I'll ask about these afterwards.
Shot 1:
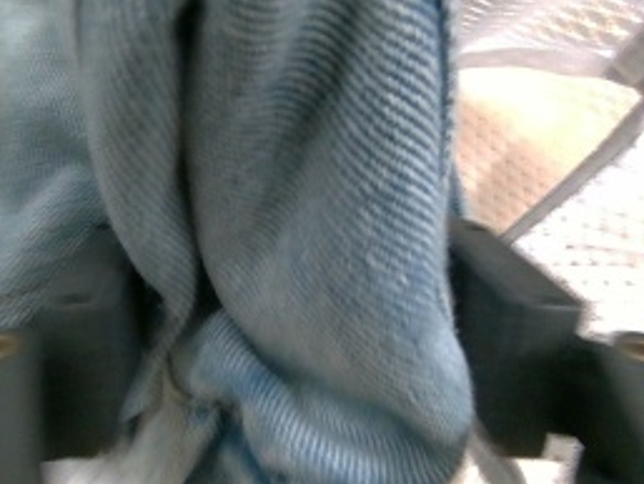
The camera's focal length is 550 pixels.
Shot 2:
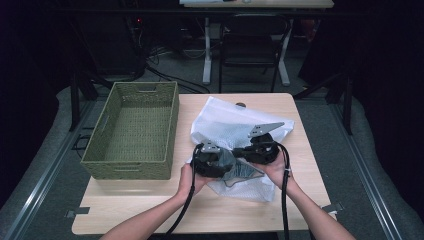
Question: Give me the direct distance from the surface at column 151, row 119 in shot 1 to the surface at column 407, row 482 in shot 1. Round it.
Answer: I get 6 centimeters.

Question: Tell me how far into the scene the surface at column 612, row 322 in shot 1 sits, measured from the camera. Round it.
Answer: About 20 centimeters.

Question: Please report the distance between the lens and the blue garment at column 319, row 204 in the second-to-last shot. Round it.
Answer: I'd say 7 centimeters.

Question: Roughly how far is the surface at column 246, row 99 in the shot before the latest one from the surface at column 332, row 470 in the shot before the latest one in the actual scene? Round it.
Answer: 5 centimeters or so.

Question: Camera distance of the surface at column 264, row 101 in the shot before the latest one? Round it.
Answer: Approximately 7 centimeters.

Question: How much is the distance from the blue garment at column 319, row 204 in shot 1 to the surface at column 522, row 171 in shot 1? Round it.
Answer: It's about 19 centimeters.

